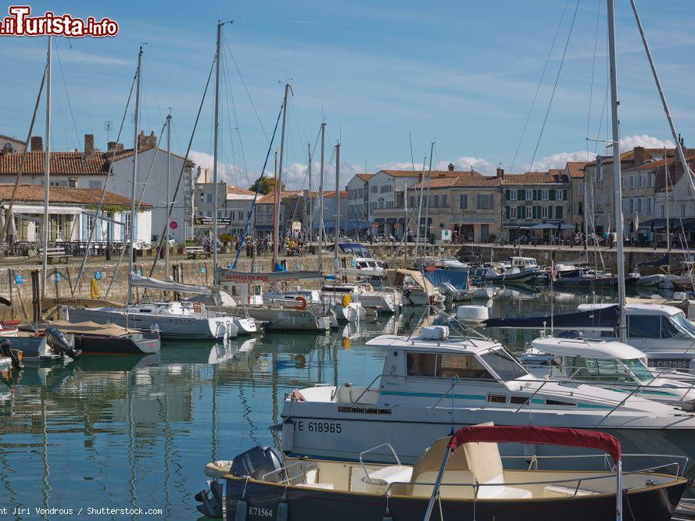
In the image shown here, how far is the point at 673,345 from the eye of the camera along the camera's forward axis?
79.5 ft

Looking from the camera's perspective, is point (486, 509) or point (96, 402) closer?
point (486, 509)

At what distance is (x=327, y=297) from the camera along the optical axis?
46876 mm

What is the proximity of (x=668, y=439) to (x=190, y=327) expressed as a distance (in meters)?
25.1

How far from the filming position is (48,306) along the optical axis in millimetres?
39080

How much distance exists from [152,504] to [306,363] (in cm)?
1762

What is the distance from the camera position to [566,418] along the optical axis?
16135 mm

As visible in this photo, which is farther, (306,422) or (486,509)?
(306,422)

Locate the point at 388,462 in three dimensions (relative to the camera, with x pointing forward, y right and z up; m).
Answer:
(16.41, 0.77, -3.76)

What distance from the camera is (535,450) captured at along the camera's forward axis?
15769 millimetres

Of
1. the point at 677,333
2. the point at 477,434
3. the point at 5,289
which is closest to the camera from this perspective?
the point at 477,434

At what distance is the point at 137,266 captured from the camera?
1856 inches

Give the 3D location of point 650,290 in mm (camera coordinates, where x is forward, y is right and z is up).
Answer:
(64908, 22333, -2251)

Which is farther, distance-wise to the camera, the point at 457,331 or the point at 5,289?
the point at 5,289

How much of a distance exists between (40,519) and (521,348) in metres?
24.8

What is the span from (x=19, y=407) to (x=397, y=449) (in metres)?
12.8

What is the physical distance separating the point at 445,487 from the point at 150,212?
5428 cm

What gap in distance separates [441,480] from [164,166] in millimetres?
62849

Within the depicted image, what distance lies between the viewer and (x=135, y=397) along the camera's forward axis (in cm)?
2613

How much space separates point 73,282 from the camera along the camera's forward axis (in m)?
42.7

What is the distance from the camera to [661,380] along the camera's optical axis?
20.4 m

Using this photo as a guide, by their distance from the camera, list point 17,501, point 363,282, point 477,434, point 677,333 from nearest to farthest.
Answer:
1. point 477,434
2. point 17,501
3. point 677,333
4. point 363,282

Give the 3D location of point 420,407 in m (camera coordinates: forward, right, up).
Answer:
(16.65, 1.39, -2.78)
